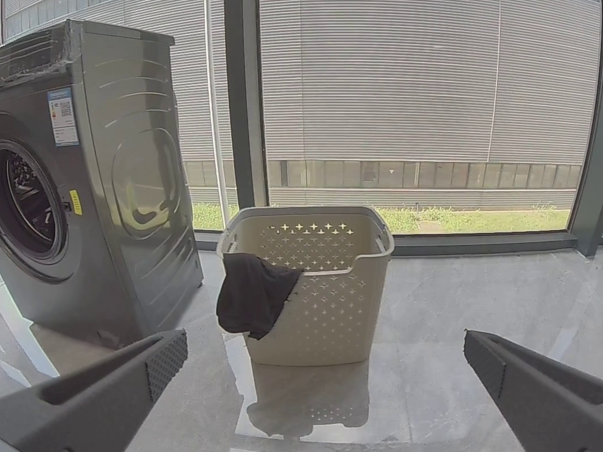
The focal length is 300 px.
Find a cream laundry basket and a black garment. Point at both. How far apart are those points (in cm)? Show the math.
Cream laundry basket: at (342, 246), depth ~ 84.2 cm
Black garment: at (254, 292), depth ~ 54.8 cm
Difference across the image ~ 19.3 cm
Depth difference = 84.2 - 54.8 = 29.4 cm
Straight-line distance = sqrt(difference across the image**2 + depth difference**2) = sqrt(19.3**2 + 29.4**2) = 35.2 cm
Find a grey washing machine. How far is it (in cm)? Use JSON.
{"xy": [66, 124], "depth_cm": 46.1}
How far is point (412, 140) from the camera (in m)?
1.071
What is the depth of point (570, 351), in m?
0.627
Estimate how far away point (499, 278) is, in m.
0.992
